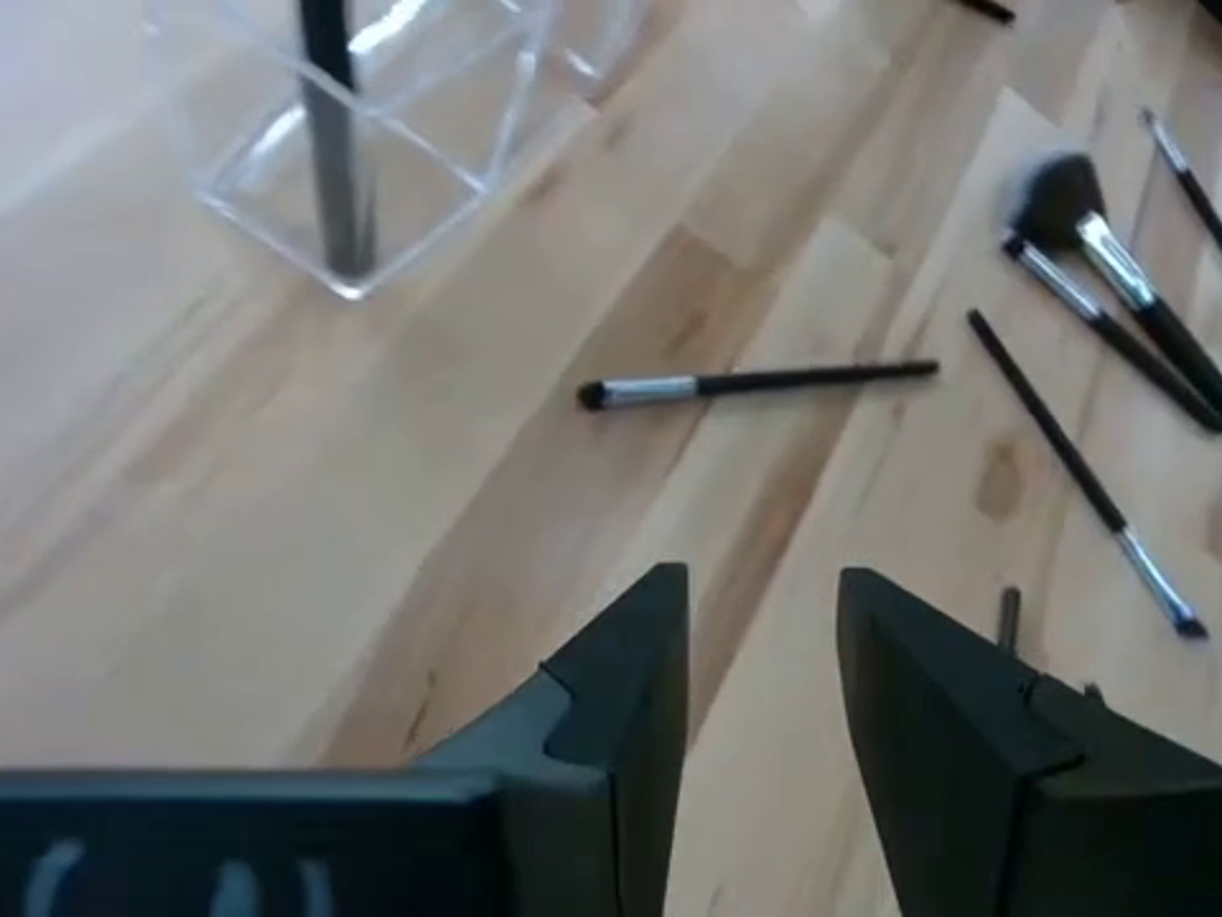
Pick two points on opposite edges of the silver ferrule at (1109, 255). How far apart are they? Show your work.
True size ≈ 4.9 cm
Edges: (1082, 219), (1147, 307)
Apparent size = √((1147 - 1082)² + (307 - 219)²) = 109 px
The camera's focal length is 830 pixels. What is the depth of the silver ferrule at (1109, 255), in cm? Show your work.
Distance = focal length × true size / apparent size = 830 × 4.9 / 109 = 37.3 cm
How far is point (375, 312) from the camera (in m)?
0.23
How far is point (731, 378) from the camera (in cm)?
26.8
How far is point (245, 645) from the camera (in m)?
0.19
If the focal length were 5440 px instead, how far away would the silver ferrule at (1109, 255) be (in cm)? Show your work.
Distance = focal length × true size / apparent size = 5440 × 4.9 / 109 = 244.6 cm
